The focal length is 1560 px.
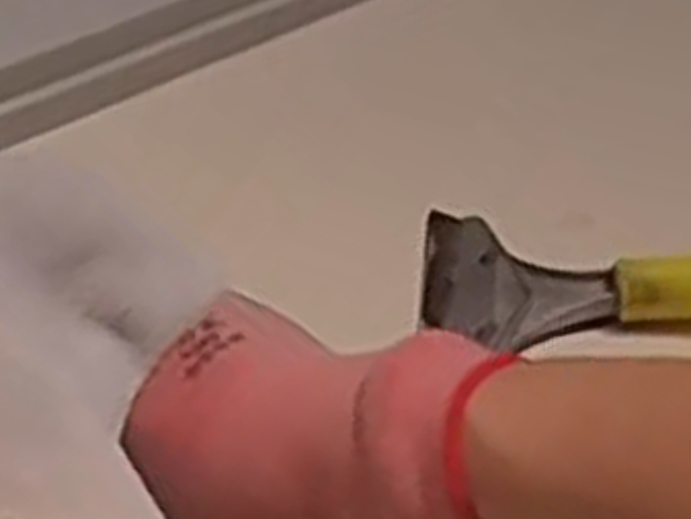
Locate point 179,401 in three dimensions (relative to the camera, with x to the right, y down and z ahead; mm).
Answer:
(-46, 39, 433)

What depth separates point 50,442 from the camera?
283 millimetres

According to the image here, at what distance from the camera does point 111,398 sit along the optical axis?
328 millimetres

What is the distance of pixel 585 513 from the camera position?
0.371 metres

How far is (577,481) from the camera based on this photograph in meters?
0.365

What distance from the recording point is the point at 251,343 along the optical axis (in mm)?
446

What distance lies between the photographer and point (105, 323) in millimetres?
333

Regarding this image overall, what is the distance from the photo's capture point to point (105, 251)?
334 millimetres

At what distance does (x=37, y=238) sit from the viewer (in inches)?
12.52

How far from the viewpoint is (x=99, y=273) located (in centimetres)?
33.1

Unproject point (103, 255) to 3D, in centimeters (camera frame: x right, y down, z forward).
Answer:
(-5.2, -0.1, 33.4)

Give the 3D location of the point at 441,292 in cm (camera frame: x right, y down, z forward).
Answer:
(3.6, 1.2, 59.5)

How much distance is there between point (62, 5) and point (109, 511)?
1.573 ft
